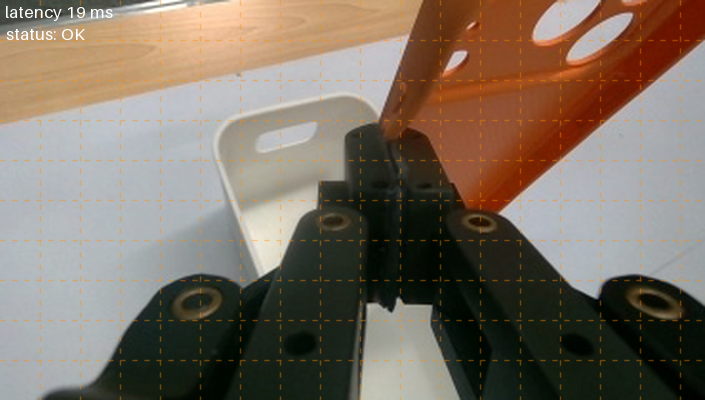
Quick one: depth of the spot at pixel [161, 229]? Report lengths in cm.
27.7 cm, roughly.

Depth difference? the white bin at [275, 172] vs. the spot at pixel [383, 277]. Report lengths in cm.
By about 19.5 cm.

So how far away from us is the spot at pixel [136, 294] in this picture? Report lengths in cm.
Maybe 25.7 cm.

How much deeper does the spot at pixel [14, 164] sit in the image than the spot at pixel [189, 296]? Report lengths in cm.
It's 20.4 cm deeper.

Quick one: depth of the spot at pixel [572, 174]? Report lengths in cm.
Close to 38.4 cm.

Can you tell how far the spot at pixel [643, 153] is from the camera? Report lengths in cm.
Approximately 41.8 cm.

